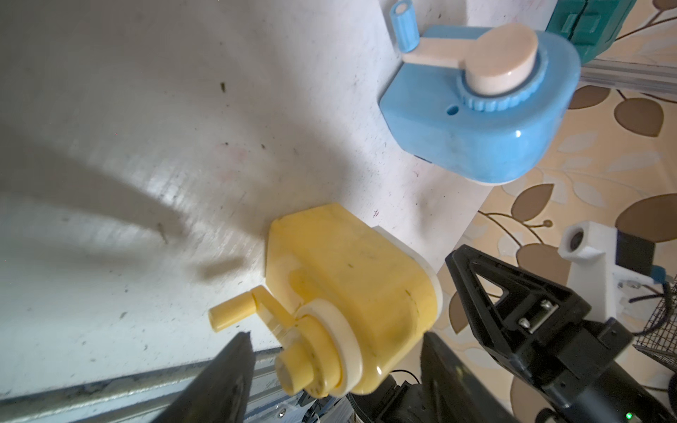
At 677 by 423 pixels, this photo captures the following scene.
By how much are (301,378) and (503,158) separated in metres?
0.127

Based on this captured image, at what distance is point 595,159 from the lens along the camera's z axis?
532 millimetres

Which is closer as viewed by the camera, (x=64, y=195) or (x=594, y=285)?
(x=64, y=195)

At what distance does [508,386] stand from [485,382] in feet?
0.139

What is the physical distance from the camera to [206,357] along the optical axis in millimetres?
145

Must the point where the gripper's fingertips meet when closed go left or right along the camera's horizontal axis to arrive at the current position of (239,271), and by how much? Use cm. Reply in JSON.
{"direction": "left", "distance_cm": 5.4}

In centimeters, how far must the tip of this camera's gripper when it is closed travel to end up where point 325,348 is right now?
1.2

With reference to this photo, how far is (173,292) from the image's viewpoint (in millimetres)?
110

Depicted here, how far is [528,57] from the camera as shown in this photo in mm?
92

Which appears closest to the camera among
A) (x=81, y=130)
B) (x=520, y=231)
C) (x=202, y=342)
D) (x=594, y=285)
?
(x=81, y=130)

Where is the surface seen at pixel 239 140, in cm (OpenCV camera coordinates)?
(-4.0, -2.7, 9.7)

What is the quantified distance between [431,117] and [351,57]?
4.9 centimetres

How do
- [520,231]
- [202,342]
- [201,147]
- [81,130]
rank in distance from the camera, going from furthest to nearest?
[520,231]
[202,342]
[201,147]
[81,130]

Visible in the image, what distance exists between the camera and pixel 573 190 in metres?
0.538

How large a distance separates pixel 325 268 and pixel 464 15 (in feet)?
0.615

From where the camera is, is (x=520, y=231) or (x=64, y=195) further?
(x=520, y=231)

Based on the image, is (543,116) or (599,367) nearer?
(543,116)

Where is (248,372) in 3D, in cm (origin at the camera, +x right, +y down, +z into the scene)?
(-3.4, 5.9, 9.2)

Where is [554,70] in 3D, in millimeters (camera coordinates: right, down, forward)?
(90, -55, 98)

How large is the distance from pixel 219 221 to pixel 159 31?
0.068m

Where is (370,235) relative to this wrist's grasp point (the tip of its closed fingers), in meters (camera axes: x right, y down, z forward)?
(0.018, -0.038, 0.033)

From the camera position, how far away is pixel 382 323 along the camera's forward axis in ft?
0.299

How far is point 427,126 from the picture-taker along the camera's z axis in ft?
0.413

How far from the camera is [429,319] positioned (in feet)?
0.366

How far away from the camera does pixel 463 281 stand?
0.212m

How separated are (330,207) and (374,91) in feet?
0.226

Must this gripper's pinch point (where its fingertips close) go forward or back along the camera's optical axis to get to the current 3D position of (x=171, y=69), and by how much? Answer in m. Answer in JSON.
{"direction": "back", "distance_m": 0.022}
